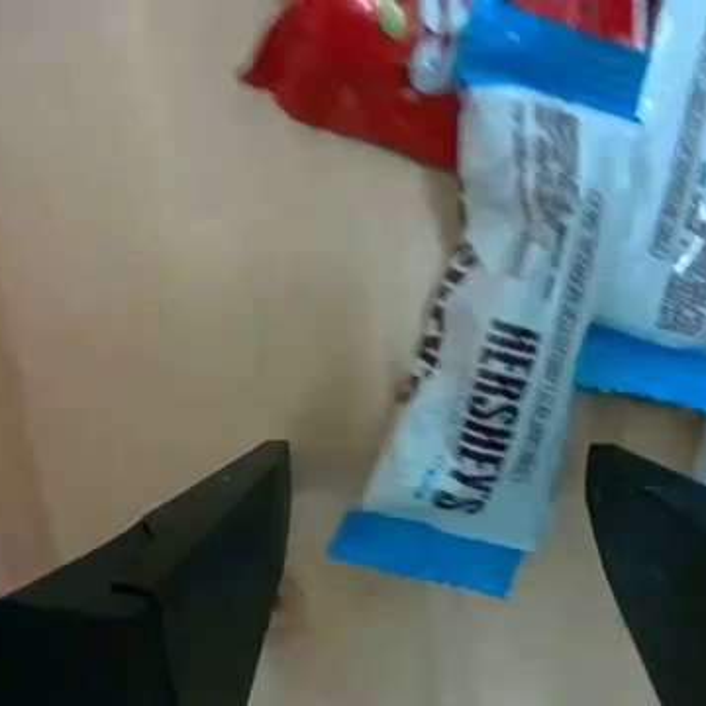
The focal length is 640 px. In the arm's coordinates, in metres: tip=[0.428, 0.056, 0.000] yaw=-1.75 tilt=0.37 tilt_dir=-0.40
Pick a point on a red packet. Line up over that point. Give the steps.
Red packet: at (348, 73)
Going straight down, the gripper lands at: (442, 470)
Error right in the picture ≈ -0.016 m
Error up in the picture ≈ 0.064 m
Picture right, in the arm's axes = (cos(yaw), sin(yaw)) = (cos(-1.75), sin(-1.75)) = (-0.178, -0.984)
Picture up, in the arm's axes = (-sin(yaw), cos(yaw)) = (0.984, -0.178)
Move = error right × picture right + error up × picture up = -0.016 × (-0.178, -0.984) + 0.064 × (0.984, -0.178) = (0.066, 0.004) m
Goal = tip + move = (0.428, 0.056) + (0.066, 0.004) = (0.494, 0.060) m
Length of the move = √(0.066² + 0.004²) = 0.066 m
Lined up already (within 0.02 m)? 0.066 ≥ 0.02, so no
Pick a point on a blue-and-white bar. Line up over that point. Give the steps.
Blue-and-white bar: at (487, 461)
Going straight down, the gripper lands at: (442, 470)
Error right in the picture ≈ 0.006 m
Error up in the picture ≈ 0.003 m
Picture right, in the arm's axes = (cos(yaw), sin(yaw)) = (cos(-1.75), sin(-1.75)) = (-0.178, -0.984)
Picture up, in the arm's axes = (-sin(yaw), cos(yaw)) = (0.984, -0.178)
Move = error right × picture right + error up × picture up = 0.006 × (-0.178, -0.984) + 0.003 × (0.984, -0.178) = (0.002, -0.006) m
Goal = tip + move = (0.428, 0.056) + (0.002, -0.006) = (0.430, 0.050) m
Length of the move = √(0.002² + (-0.006)²) = 0.006 m
Lined up already (within 0.02 m)? 0.006 < 0.02, so yes
